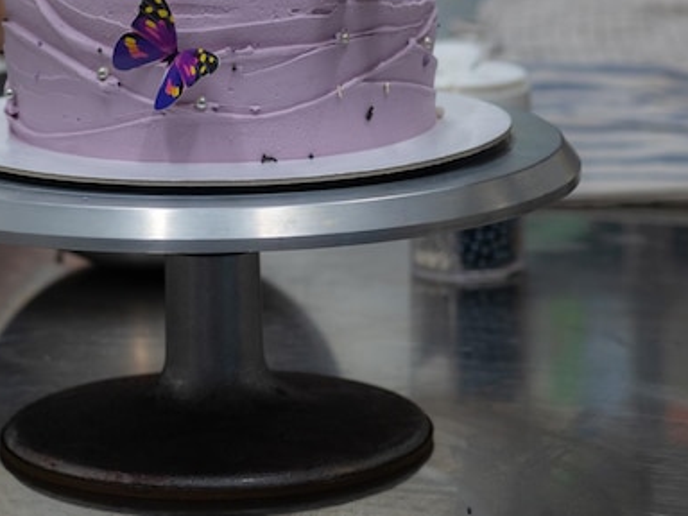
From where this photo was taken, how far away is the purple butterfly cake topper at (162, 49)? A rough figure will do. Answer: 1.2 m
From where this photo was taken, how far away is the metal cake turntable? A rough figure will do. Answer: 1.3 m
From where this photo was taken, how far away is the white cake board? A rough figure will do. Answer: 1.2 m
From where this photo was taken, how far away is the spot at pixel (334, 339)? A rough figure will do. Answer: 1.4 m
From where this photo was taken, how far away is the spot at pixel (425, 337)? A rough figure will do. Answer: 1.4 m
